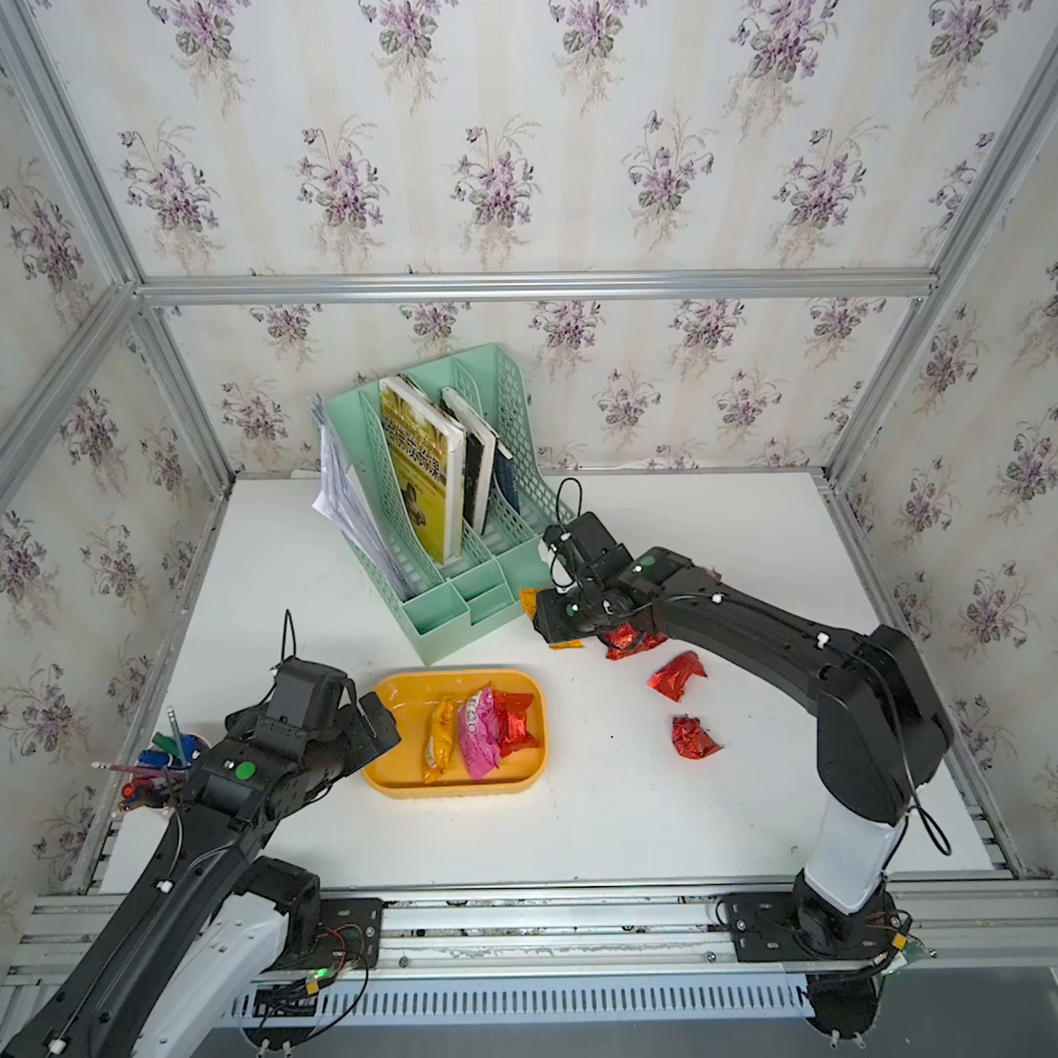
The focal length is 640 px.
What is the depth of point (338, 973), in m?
0.70
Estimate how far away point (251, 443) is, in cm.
121.2
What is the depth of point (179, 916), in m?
0.46
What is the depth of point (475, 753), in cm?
84.3
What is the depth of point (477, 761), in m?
0.84
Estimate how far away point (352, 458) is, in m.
1.04
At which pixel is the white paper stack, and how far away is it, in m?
(338, 497), 0.796 m
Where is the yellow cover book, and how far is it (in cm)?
(428, 447), 94.6 cm
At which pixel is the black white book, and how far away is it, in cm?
(479, 439), 98.3 cm
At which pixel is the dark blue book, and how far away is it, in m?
(507, 481), 1.058 m
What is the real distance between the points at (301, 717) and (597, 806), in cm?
44.3
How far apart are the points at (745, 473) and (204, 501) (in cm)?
104.7
